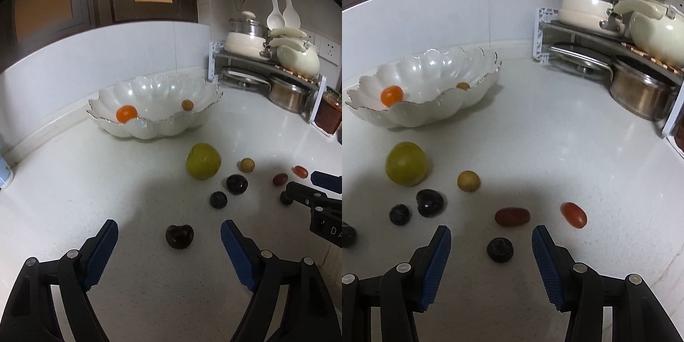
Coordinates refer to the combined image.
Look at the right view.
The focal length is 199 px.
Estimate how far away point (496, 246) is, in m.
0.153
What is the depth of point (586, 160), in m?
0.231
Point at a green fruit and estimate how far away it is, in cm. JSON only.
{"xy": [406, 164], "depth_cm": 18.4}
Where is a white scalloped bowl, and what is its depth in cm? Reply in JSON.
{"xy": [411, 113], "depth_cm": 22.5}
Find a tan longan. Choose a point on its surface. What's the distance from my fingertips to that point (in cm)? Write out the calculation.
Where the fingertips would meet: at (493, 230), depth ~ 12.9 cm
Tan longan: at (468, 181), depth ~ 19.3 cm
Forward = object depth - fingertip depth = 19.3 - 12.9 = 6.4 cm
Right of the fingertips ~ -2.3 cm
Down from the fingertips ~ -3.1 cm
Straight-line distance = sqrt(forward**2 + right**2 + down**2) = sqrt(6.4**2 + (-2.3)**2 + (-3.1)**2) = 7.5 cm
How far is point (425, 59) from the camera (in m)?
0.378
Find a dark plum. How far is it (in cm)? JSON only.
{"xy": [500, 249], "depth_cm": 15.1}
